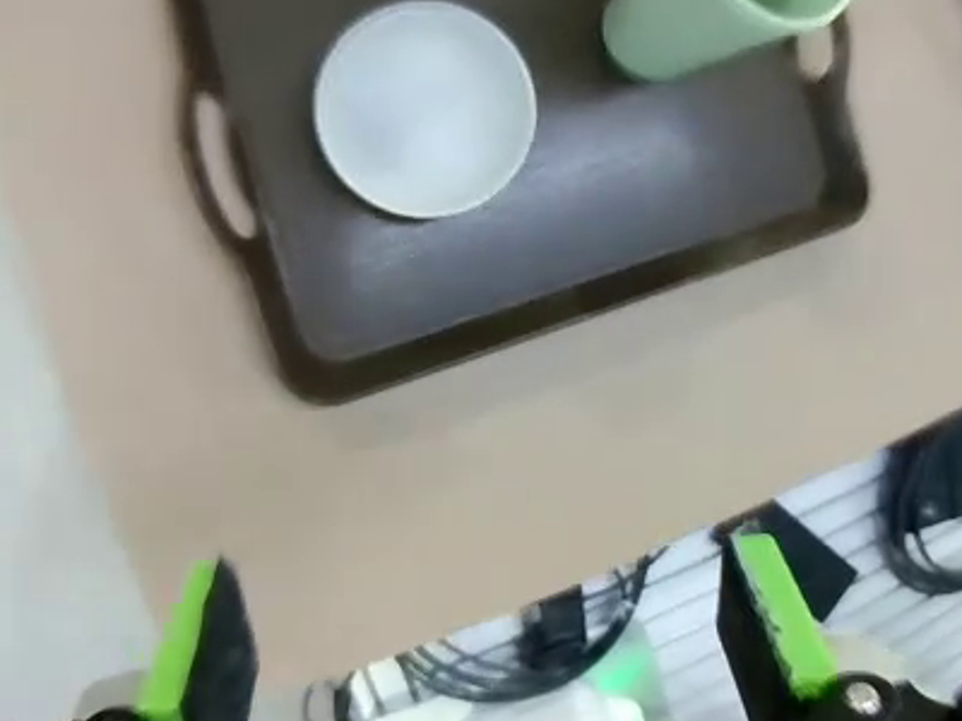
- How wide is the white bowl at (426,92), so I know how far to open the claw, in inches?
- About 4.7 inches.
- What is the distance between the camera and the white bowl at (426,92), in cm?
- About 47.8 centimetres.
